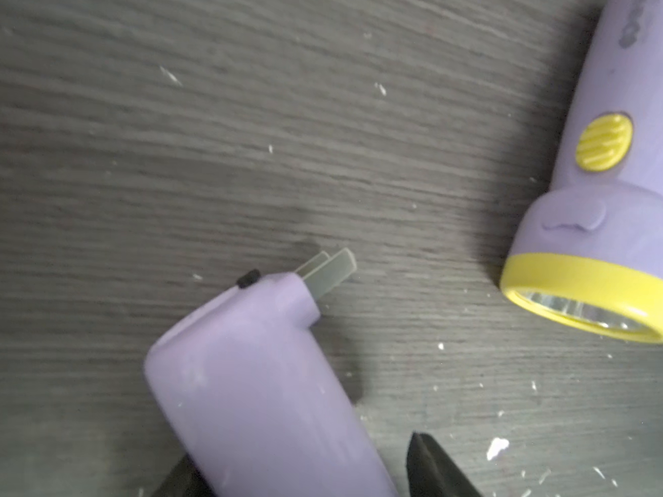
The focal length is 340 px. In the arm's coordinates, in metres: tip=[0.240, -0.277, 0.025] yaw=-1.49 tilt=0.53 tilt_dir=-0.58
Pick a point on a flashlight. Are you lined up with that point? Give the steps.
Flashlight: at (608, 246)
Spot straight below the gripper: (308, 454)
Error right in the image ≈ 0.072 m
Error up in the image ≈ 0.054 m
Image right, in the arm's axes = (cos(yaw), sin(yaw)) = (cos(-1.49), sin(-1.49)) = (0.081, -0.997)
Image up, in the arm's axes = (-sin(yaw), cos(yaw)) = (0.997, 0.081)
Move = error right * image right + error up * image up = 0.072 * (0.081, -0.997) + 0.054 * (0.997, 0.081) = (0.060, -0.067) m
Target = tip + move = (0.240, -0.277) + (0.060, -0.067) = (0.300, -0.344) m
Length of the move = sqrt(0.060^2 + (-0.067)^2) = 0.090 m
Lined up (within 0.02 m)? 0.090 >= 0.02, so no
